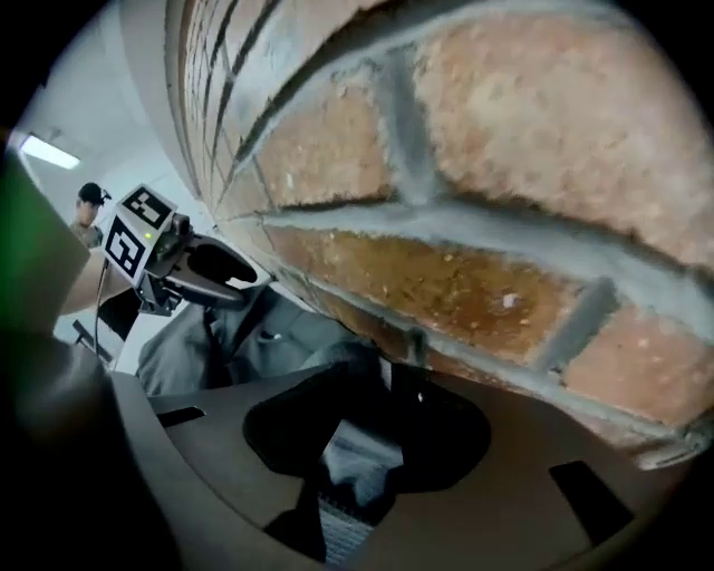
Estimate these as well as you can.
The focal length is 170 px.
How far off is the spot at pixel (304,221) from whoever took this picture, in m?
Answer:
Around 0.096 m.
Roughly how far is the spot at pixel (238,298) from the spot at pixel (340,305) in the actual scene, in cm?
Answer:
Around 14.6 cm.
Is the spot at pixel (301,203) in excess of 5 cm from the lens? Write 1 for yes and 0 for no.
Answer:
1
